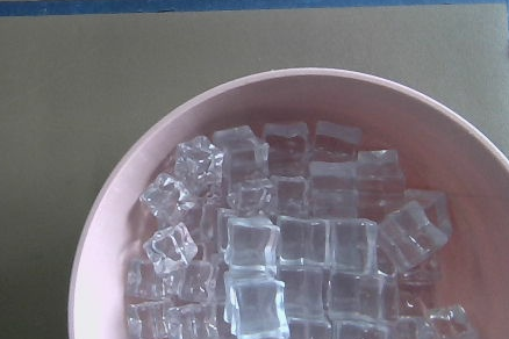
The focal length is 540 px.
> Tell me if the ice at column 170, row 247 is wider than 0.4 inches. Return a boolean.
True
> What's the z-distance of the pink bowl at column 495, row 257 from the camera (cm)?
Roughly 24.7 centimetres.
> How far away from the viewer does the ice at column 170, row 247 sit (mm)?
The ice at column 170, row 247 sits about 270 millimetres away.
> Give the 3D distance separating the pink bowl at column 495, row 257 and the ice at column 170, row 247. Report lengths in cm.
About 15.2 centimetres.
